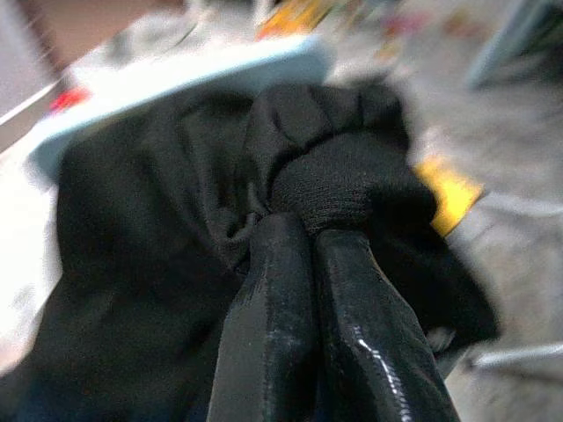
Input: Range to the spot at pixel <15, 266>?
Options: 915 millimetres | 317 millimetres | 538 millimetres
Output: 915 millimetres
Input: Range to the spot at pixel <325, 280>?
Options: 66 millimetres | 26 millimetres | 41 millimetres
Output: 66 millimetres
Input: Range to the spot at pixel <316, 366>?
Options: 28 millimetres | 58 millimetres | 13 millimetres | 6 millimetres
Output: 58 millimetres
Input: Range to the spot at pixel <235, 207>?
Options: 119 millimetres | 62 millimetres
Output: 119 millimetres
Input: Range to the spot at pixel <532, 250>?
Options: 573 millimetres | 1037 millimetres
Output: 1037 millimetres
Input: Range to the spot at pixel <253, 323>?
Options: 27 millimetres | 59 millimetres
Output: 59 millimetres
